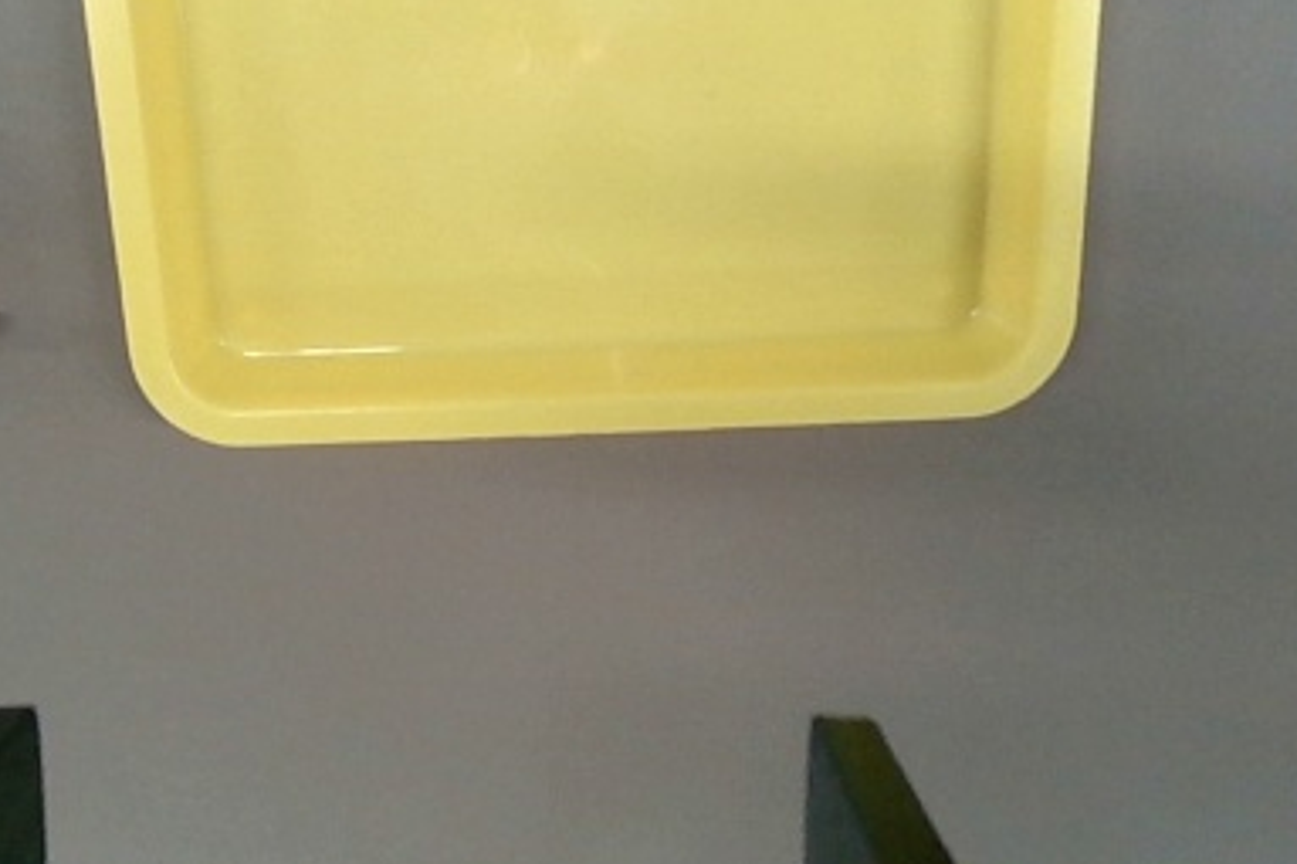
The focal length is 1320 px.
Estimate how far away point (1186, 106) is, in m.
0.464
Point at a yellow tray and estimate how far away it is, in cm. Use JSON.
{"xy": [594, 8], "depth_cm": 45.5}
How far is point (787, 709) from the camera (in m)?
0.530
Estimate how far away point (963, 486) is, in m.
0.503
